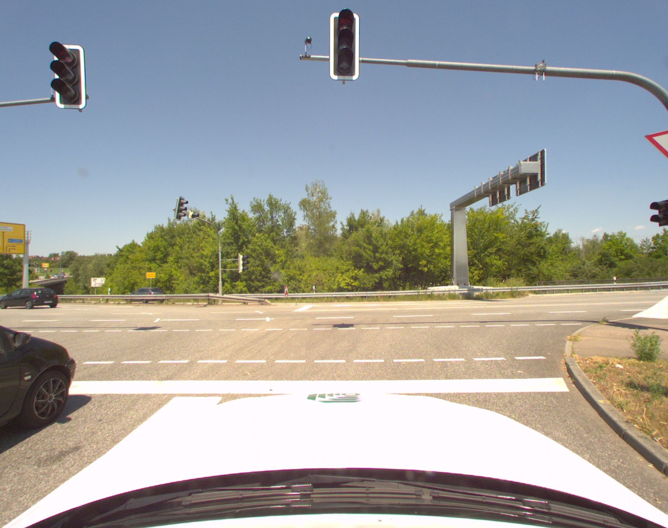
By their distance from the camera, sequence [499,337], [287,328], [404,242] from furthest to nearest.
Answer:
1. [404,242]
2. [287,328]
3. [499,337]

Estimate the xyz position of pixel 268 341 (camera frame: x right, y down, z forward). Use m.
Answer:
(-1.48, 1.75, 7.41)

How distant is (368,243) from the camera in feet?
95.2

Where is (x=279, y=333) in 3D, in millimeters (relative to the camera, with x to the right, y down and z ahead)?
(-1455, 1820, 8666)

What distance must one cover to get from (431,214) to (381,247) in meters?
7.77

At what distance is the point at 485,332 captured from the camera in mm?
8096

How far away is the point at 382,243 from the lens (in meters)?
28.4

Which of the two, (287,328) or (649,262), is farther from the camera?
(649,262)

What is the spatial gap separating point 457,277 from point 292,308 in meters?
15.8

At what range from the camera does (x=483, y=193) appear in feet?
76.2

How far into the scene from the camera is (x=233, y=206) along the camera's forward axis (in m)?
32.5

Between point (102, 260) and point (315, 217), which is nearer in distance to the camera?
point (315, 217)

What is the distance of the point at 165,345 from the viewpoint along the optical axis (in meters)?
7.19

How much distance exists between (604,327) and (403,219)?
22.1 meters

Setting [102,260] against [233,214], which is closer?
[233,214]

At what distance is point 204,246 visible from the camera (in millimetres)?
34693

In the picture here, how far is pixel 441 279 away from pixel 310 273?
13986 mm

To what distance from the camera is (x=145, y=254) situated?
44.4 metres

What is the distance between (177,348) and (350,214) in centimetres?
2743

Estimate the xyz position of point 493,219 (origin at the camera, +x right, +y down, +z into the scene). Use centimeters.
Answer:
(1556, -427, 3213)

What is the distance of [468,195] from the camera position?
993 inches

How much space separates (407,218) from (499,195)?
27.7ft

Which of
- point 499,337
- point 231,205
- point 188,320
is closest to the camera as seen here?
point 499,337
